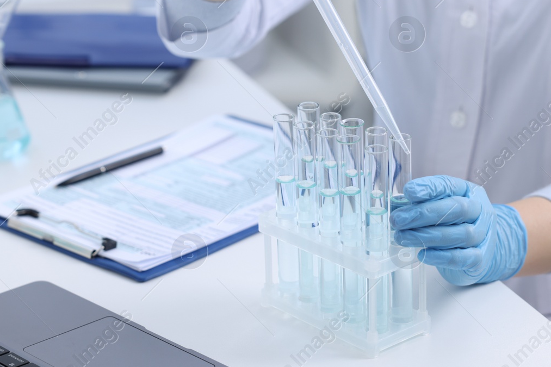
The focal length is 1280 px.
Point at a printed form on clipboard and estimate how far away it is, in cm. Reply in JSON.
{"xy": [162, 194], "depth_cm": 115.5}
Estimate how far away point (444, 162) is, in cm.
131.8
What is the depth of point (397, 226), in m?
0.920
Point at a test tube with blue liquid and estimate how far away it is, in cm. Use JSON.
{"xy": [307, 192], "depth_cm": 94.4}
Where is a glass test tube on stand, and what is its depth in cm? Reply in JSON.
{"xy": [352, 211], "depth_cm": 92.7}
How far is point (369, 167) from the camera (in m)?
0.920
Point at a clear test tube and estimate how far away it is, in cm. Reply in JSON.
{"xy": [401, 252], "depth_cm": 91.2}
